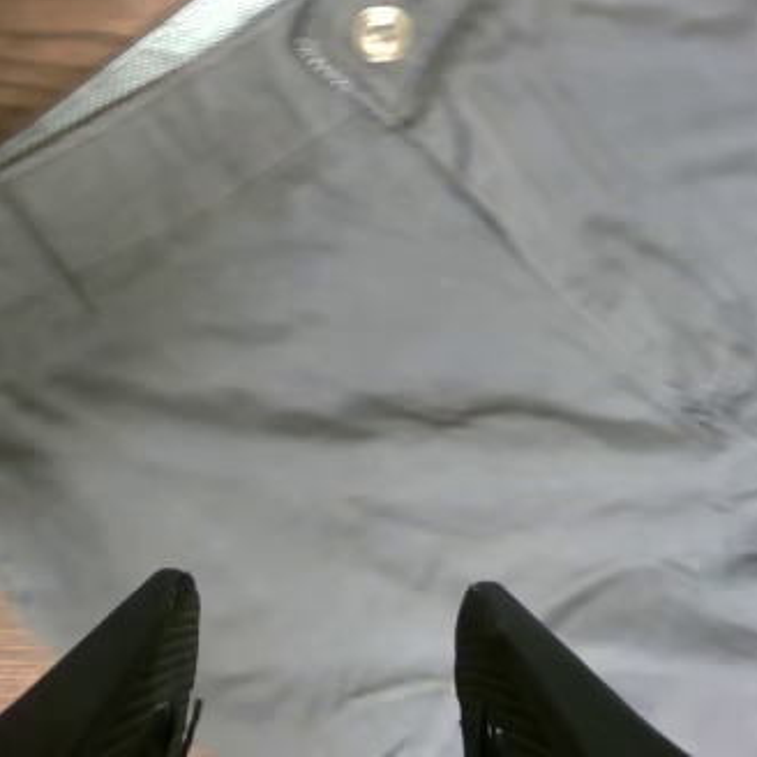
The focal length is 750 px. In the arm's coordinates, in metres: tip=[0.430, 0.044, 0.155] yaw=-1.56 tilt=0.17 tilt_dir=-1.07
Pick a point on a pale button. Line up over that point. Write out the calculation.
Pale button: at (384, 21)
Going straight down, the gripper lands at: (255, 263)
Offset right in the image ≈ 0.041 m
Offset up in the image ≈ 0.074 m
Image right, in the arm's axes = (cos(yaw), sin(yaw)) = (cos(-1.56), sin(-1.56)) = (0.011, -1.000)
Image up, in the arm's axes = (-sin(yaw), cos(yaw)) = (1.000, 0.011)
Move = offset right × image right + offset up × image up = 0.041 × (0.011, -1.000) + 0.074 × (1.000, 0.011) = (0.074, -0.040) m
Goal = tip + move = (0.430, 0.044) + (0.074, -0.040) = (0.504, 0.004) m
Distance to move = √(0.074² + (-0.040)²) = 0.084 m
Lined up before the move (within 0.02 m)? 0.084 ≥ 0.02, so no
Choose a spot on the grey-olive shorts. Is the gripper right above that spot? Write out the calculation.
Grey-olive shorts: at (557, 308)
Going straight down, the gripper lands at: (255, 263)
Offset right in the image ≈ 0.108 m
Offset up in the image ≈ -0.020 m
Image right, in the arm's axes = (cos(yaw), sin(yaw)) = (cos(-1.56), sin(-1.56)) = (0.011, -1.000)
Image up, in the arm's axes = (-sin(yaw), cos(yaw)) = (1.000, 0.011)
Move = offset right × image right + offset up × image up = 0.108 × (0.011, -1.000) + (-0.020) × (1.000, 0.011) = (-0.019, -0.108) m
Goal = tip + move = (0.430, 0.044) + (-0.019, -0.108) = (0.411, -0.064) m
Distance to move = √((-0.019)² + (-0.108)²) = 0.110 m
Lined up (within 0.02 m)? 0.110 ≥ 0.02, so no
